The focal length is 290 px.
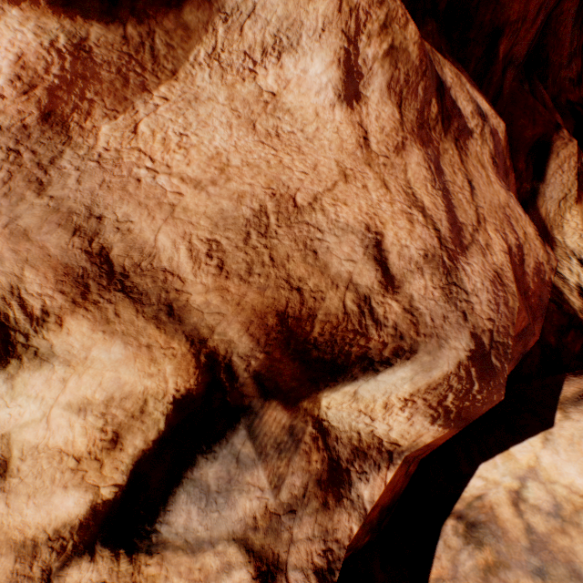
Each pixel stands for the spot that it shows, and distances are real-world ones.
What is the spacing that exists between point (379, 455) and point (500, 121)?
4.53m

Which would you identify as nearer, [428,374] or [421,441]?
[428,374]

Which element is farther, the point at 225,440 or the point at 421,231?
the point at 421,231

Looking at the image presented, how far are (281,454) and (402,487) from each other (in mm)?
1514

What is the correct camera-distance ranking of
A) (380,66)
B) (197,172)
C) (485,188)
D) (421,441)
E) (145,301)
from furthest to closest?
(485,188) > (380,66) > (421,441) > (197,172) > (145,301)

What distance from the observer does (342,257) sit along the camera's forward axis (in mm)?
2082

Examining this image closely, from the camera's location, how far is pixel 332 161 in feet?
8.14

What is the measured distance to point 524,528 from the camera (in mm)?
2855

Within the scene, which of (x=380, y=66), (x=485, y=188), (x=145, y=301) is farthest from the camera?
(x=485, y=188)

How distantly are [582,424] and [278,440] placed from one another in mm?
3500

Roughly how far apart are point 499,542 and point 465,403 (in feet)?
5.93

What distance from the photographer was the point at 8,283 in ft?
5.25

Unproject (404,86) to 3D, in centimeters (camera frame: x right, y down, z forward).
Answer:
(113, -206, 294)

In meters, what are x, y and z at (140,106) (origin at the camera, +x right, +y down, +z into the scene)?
(-1.08, -1.33, 2.08)

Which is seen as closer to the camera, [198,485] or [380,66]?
[198,485]

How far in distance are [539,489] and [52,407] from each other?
443 centimetres

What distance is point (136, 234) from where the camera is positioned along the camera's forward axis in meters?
1.70

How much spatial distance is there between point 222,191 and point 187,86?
1135 millimetres

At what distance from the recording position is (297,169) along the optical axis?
2.31 metres

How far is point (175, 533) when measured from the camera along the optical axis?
1897 mm

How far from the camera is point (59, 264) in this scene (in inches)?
62.4

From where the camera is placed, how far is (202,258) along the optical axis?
176 cm

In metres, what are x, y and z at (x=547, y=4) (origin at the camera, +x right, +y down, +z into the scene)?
(4.55, -5.10, 5.18)
